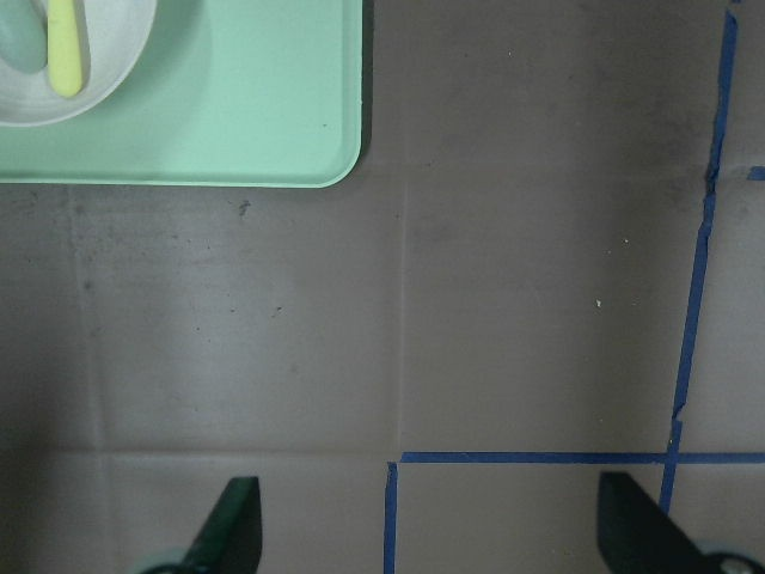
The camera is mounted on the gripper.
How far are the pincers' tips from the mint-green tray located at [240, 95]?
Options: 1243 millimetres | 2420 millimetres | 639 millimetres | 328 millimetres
328 millimetres

